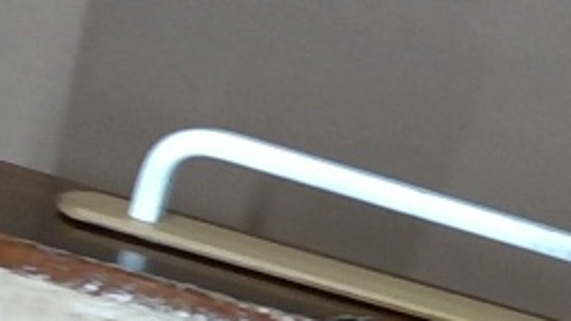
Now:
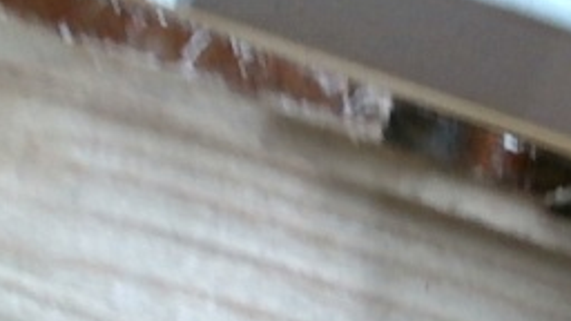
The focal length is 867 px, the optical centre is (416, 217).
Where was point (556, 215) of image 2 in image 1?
out of view
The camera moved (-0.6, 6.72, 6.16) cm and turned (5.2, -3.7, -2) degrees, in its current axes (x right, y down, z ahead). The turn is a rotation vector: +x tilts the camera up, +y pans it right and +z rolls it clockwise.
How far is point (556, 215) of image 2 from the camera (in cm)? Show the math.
Same point in image 1: out of view, so can't triangulate
Depth by eye ≈ 16.6 cm
